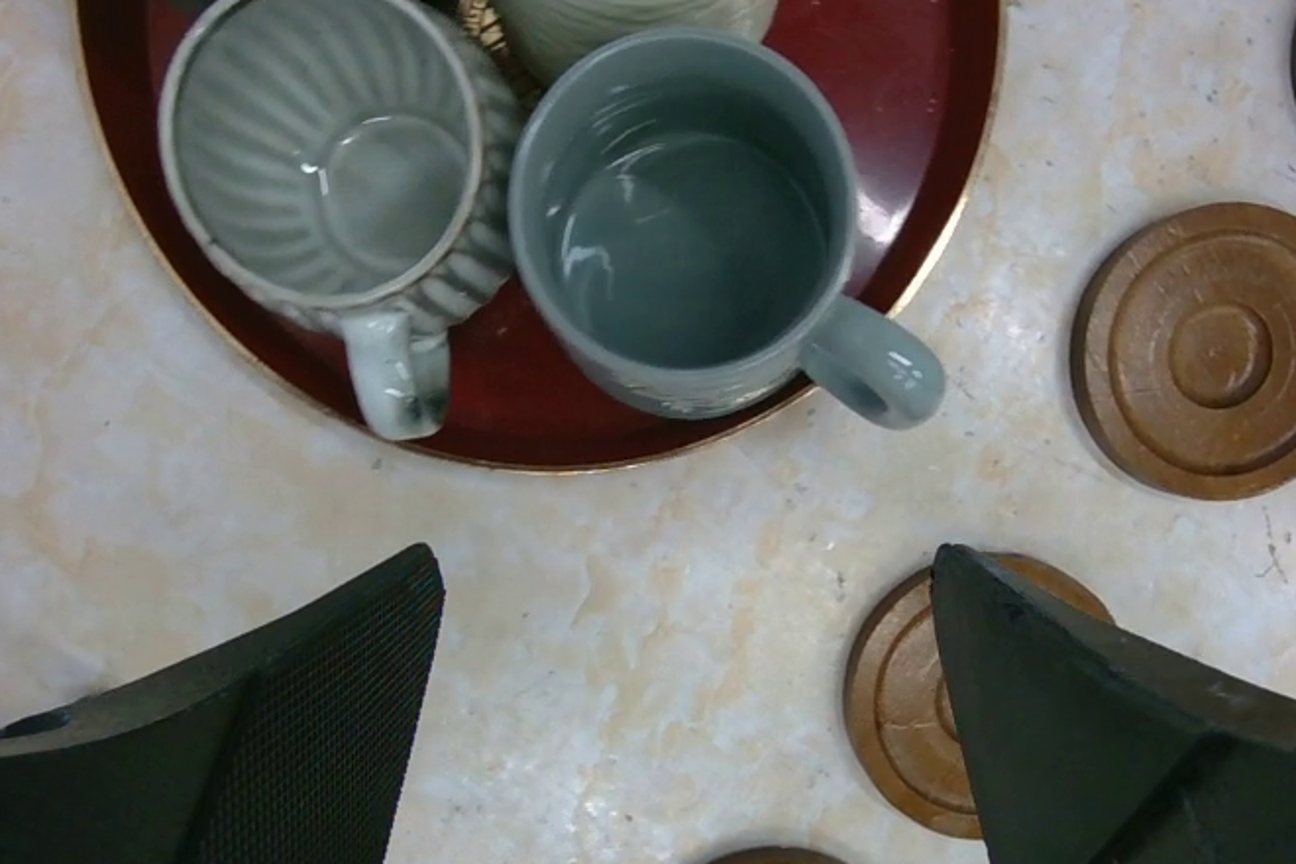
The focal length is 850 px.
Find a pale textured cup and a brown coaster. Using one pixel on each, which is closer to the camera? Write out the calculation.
Pale textured cup: at (338, 122), depth ≈ 28.0 cm
Brown coaster: at (1224, 328), depth ≈ 31.3 cm
Depths: 28.0 < 31.3
Answer: pale textured cup
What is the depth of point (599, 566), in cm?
31.7
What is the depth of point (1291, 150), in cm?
31.6
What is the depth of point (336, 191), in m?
0.292
